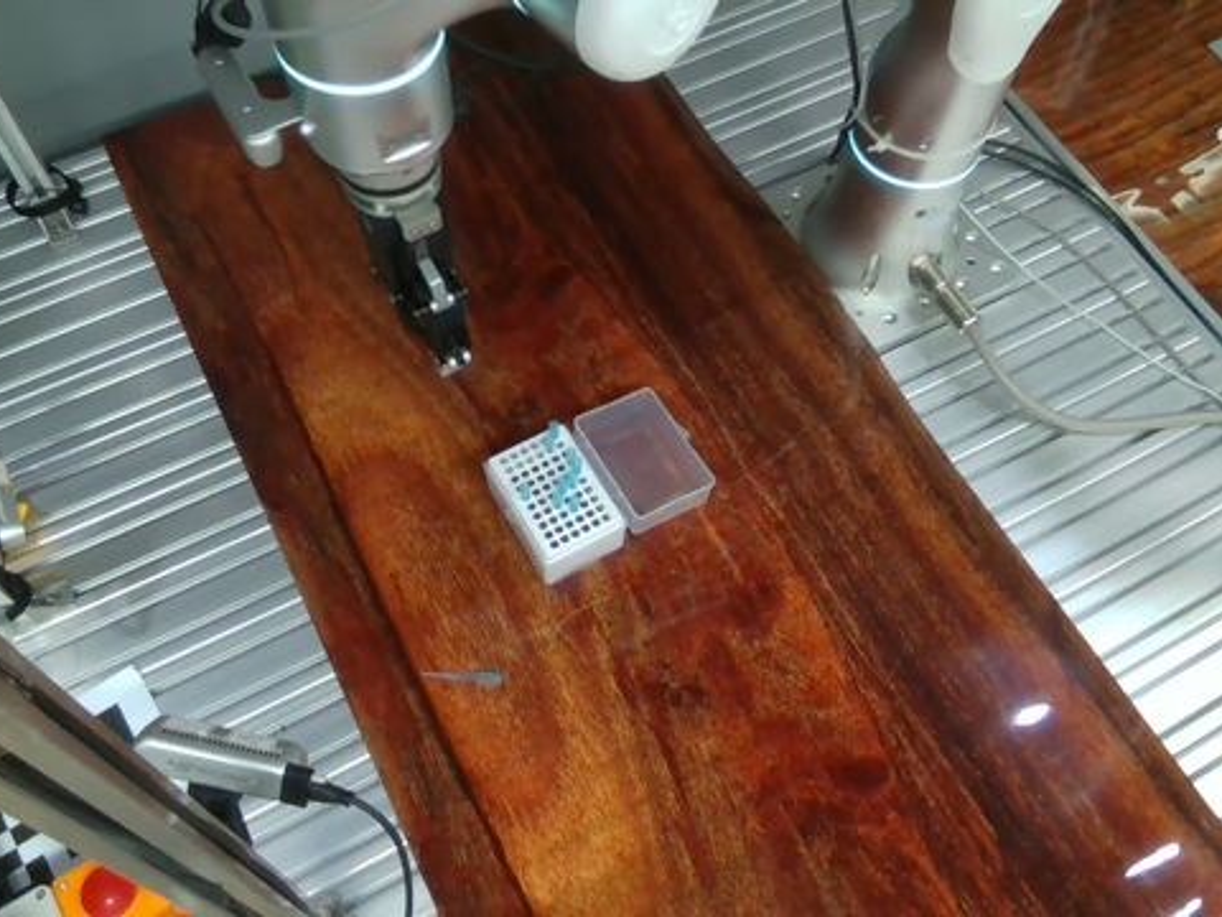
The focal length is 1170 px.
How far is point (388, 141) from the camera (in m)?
0.720
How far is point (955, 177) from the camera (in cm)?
108.1
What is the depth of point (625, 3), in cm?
60.7
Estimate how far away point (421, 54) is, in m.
0.683
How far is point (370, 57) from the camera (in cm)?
66.0
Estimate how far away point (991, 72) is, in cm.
96.4
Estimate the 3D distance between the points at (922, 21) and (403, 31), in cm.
47.6
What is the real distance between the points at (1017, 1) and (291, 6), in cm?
55.2
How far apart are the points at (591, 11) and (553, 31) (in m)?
0.043
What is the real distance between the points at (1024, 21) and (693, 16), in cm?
40.1
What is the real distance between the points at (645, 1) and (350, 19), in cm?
16.1
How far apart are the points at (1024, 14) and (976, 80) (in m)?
0.069
